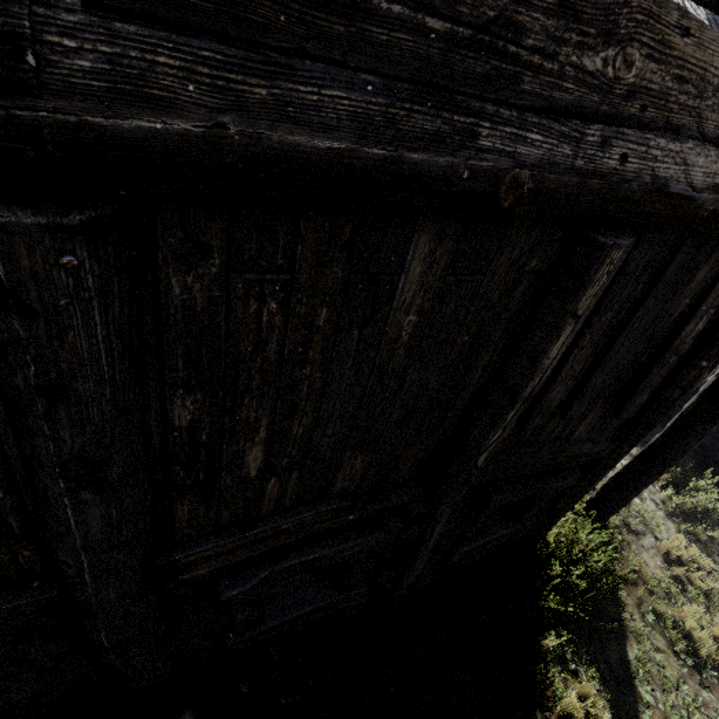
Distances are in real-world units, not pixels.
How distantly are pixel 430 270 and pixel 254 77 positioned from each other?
1.02m

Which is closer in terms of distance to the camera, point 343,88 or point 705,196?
point 343,88

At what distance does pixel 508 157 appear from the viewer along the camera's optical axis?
60.8 inches

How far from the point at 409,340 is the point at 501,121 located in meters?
1.02

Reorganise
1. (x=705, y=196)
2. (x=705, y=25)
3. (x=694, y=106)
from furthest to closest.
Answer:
(x=705, y=196), (x=694, y=106), (x=705, y=25)

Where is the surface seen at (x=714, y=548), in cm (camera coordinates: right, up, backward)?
(697, -369, -862)

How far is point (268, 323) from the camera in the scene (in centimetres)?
175

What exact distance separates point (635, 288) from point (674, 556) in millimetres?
7455

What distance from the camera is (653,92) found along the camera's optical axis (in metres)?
1.70

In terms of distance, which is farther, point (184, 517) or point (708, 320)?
point (708, 320)

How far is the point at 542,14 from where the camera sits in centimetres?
131

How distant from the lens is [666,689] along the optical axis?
6049mm

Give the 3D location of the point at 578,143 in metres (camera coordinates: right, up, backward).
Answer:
(0.85, 0.84, -1.66)

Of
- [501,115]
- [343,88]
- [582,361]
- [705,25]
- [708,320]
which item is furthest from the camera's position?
[708,320]

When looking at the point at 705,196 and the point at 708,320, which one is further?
the point at 708,320

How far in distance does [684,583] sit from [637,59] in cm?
911

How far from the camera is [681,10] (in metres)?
1.49

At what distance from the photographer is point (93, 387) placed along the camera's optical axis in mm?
1488

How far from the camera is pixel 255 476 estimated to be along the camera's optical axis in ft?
7.91

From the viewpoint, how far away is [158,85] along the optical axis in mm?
1048

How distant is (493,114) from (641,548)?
886 centimetres

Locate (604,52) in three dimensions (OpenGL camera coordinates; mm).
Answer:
(856, 1072, -1489)

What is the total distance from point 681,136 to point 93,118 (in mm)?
2321
